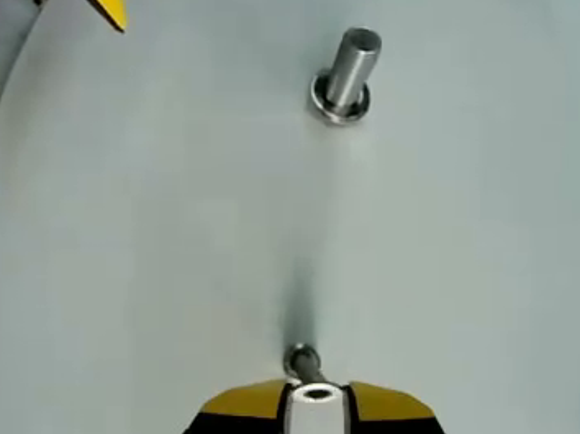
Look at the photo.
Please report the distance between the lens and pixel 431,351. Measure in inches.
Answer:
around 7.1 in
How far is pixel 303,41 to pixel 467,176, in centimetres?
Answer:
around 14.1 cm
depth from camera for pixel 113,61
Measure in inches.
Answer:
around 8.0 in
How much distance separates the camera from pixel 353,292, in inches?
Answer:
around 7.3 in
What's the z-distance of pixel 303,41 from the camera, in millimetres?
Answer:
around 216 mm
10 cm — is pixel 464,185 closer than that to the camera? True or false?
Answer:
false
